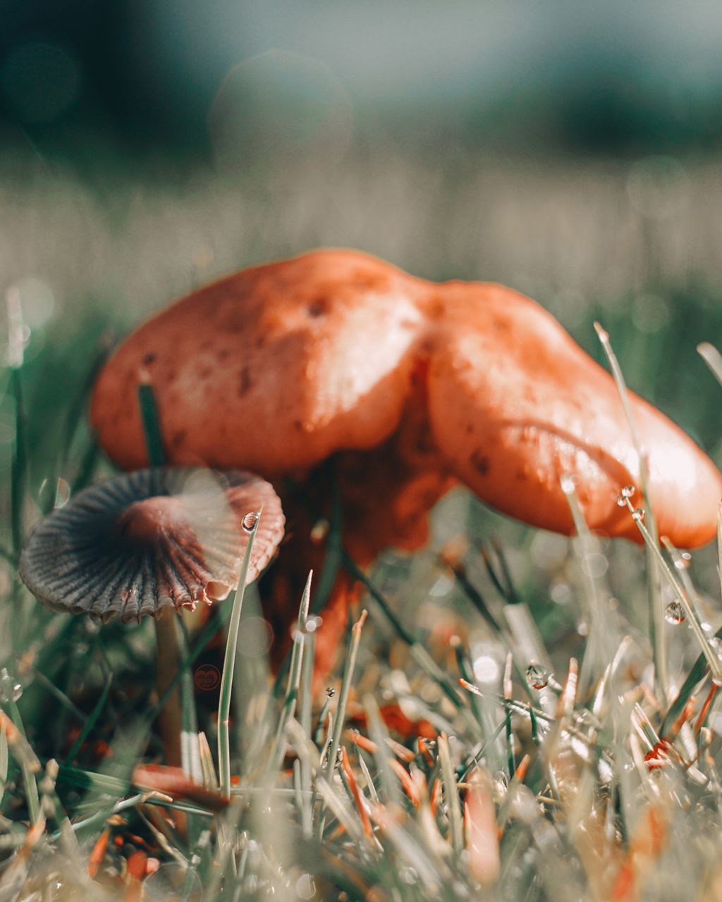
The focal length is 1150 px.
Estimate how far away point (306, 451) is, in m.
0.104
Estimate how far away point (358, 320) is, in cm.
10.7
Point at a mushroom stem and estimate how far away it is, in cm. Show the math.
Pixel: (163, 685)
Edge pixels: (164, 611), (173, 766)
Size in pixels = √((173 − 164)² + (766 − 611)²) = 155 px
Actual size ≈ 1.4 cm
Depth = focal length × actual size / size in pixels = 1150 × 1.4 / 155 = 10.4 cm
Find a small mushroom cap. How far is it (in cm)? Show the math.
Pixel: (269, 367)
Edge pixels: (93, 421), (421, 318)
Size in pixels = √((421 − 93)² + (421 − 318)²) = 344 px
Actual size ≈ 3.2 cm
Depth = focal length × actual size / size in pixels = 1150 × 3.2 / 344 = 10.7 cm
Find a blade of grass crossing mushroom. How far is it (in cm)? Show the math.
Pixel: (643, 482)
Edge pixels: (596, 322), (667, 695)
Size in pixels = √((667 − 596)² + (695 − 322)²) = 380 px
Actual size ≈ 3.1 cm
Depth = focal length × actual size / size in pixels = 1150 × 3.1 / 380 = 9.4 cm
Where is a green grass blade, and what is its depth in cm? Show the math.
Pixel: (229, 671)
Edge pixels: (221, 793), (259, 511)
Size in pixels = √((259 − 221)² + (793 − 511)²) = 285 px
Actual size ≈ 2.1 cm
Depth = focal length × actual size / size in pixels = 1150 × 2.1 / 285 = 8.5 cm
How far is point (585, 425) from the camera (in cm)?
10.3
